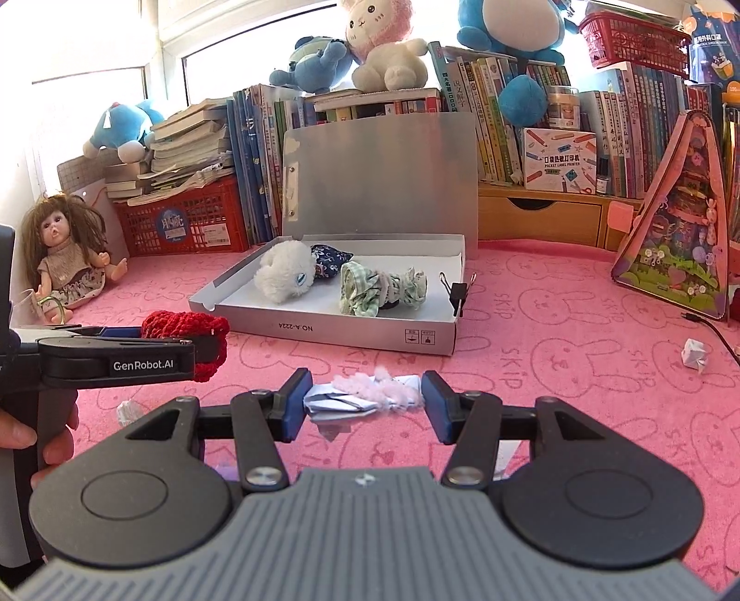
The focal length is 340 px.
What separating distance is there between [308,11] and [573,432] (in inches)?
33.80

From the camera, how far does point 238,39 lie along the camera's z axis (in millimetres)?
646

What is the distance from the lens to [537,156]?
17.06 inches

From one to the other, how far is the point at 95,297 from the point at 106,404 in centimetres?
36.9

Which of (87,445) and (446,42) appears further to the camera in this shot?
(446,42)

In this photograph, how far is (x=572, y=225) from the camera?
1.473 ft

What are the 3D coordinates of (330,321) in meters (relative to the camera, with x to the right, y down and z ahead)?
(-0.032, 0.025, 0.309)

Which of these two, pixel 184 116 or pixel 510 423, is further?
pixel 184 116

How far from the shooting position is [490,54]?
1.409 feet

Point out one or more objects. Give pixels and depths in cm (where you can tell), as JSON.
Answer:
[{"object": "pink toy house", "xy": [680, 231]}, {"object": "pink fluffy scrunchie", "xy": [376, 390], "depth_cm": 12.2}, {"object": "doll", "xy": [69, 254]}]

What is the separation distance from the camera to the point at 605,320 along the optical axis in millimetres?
305

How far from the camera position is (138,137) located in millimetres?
557

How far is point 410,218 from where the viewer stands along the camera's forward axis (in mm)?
500

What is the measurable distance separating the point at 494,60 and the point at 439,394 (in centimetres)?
54.8

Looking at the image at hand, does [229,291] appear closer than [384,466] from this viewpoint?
No

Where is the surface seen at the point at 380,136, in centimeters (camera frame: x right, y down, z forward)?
(2.3, -23.7, 48.2)

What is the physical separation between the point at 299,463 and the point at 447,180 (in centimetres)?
40.9

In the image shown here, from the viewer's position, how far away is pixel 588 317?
12.40 inches
